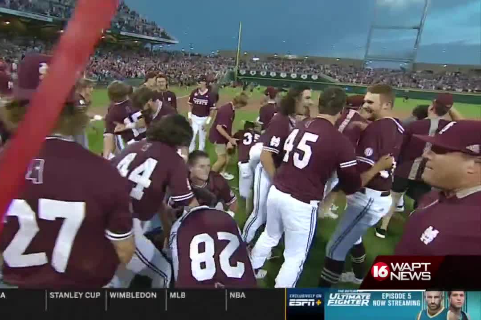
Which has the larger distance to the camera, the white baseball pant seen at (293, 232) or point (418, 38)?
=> white baseball pant seen at (293, 232)
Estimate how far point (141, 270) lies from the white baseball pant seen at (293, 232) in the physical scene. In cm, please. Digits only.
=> 135
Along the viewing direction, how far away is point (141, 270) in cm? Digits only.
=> 371
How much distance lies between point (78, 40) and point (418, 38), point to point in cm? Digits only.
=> 248
